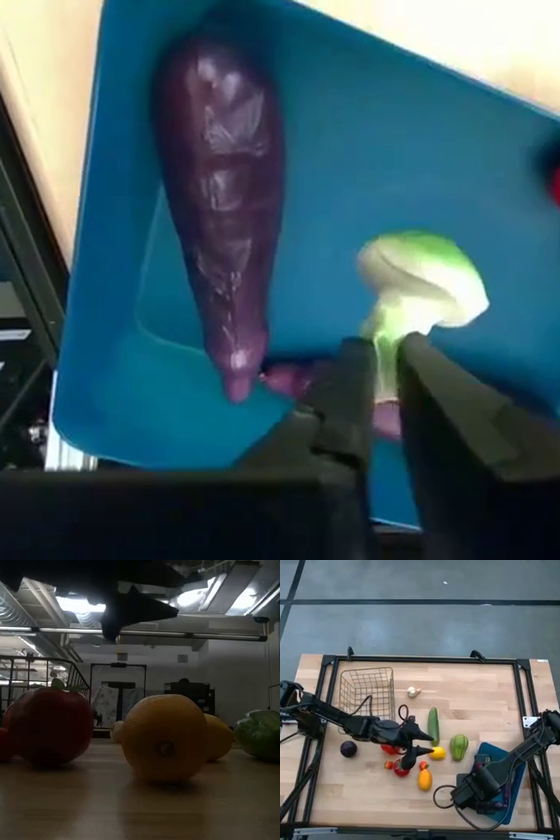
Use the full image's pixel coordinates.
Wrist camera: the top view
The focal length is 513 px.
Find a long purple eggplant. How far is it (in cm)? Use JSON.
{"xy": [222, 182], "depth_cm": 16.9}
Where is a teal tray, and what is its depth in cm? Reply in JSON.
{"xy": [504, 231], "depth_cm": 23.0}
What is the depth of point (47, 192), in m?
0.227
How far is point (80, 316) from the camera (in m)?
0.186
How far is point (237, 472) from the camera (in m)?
0.035
